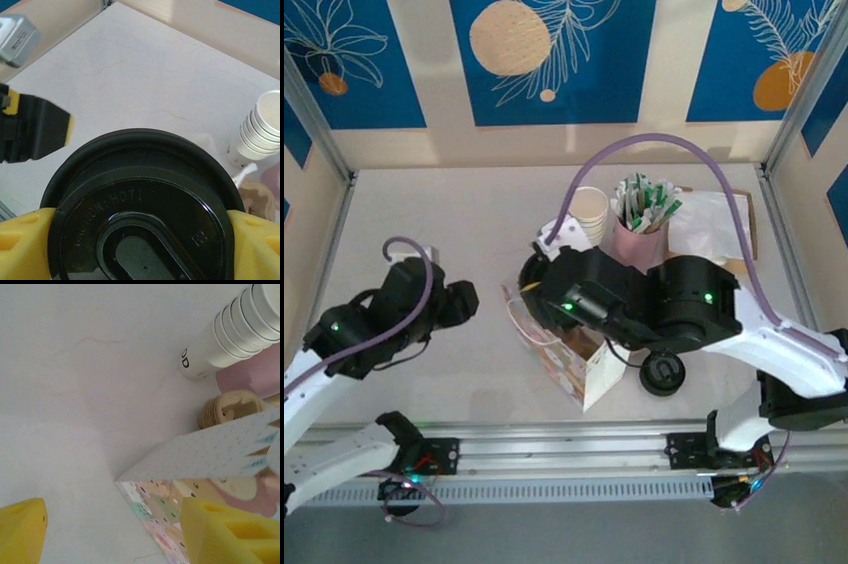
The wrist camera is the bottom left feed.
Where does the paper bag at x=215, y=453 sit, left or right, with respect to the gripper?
right
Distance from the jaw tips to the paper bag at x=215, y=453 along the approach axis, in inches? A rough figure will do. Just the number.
4
